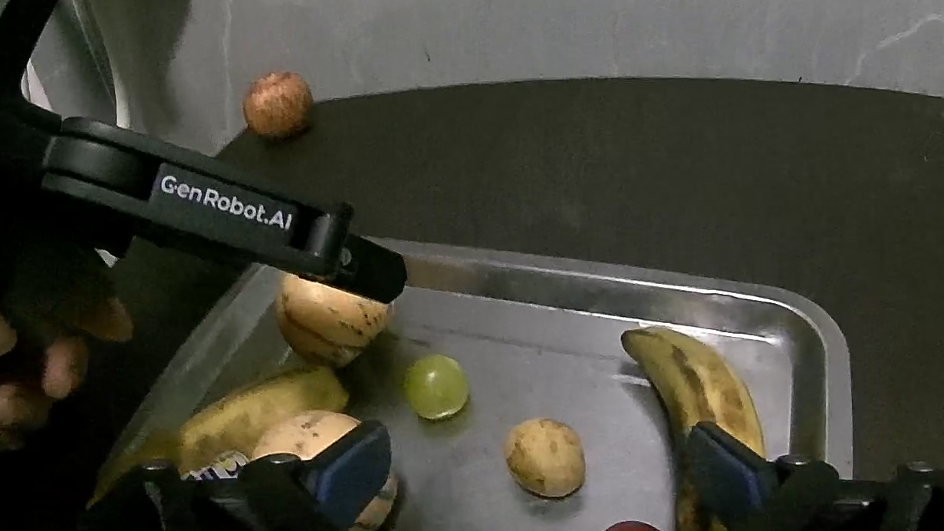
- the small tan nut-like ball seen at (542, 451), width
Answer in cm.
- 3.0 cm
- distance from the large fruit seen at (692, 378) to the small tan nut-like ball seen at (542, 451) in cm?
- 6.3 cm
